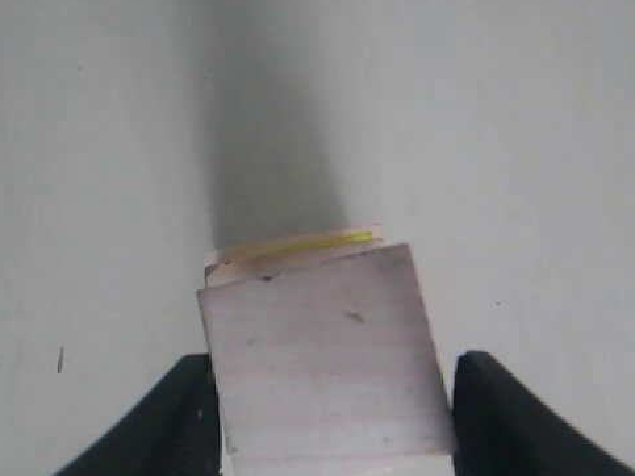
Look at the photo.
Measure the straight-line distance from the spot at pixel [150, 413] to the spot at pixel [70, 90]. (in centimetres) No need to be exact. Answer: 33 cm
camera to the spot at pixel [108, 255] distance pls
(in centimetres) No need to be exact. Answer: 36 cm
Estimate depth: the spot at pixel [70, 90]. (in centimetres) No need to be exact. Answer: 38 cm
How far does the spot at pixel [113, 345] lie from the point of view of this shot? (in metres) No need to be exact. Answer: 0.36 m
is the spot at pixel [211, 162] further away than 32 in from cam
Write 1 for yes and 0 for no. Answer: 0
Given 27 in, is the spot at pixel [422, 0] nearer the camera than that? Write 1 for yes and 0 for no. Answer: 1
